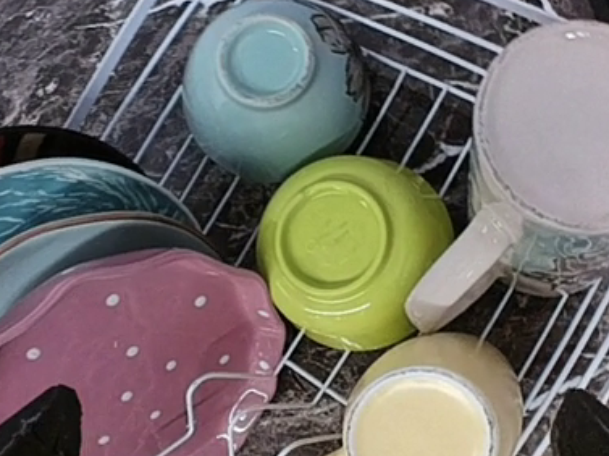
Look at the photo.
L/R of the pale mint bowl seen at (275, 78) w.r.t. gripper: Left.
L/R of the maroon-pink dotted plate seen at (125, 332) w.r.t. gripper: Left.
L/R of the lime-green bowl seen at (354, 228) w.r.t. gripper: Right.
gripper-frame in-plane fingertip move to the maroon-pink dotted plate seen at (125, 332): 88 millimetres to the left; 89 millimetres down.
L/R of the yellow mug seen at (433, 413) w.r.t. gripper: Right.
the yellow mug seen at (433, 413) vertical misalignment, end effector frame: 76 millimetres down.
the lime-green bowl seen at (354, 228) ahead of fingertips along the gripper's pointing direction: 166 millimetres.
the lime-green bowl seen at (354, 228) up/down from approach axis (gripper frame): 66 millimetres down.
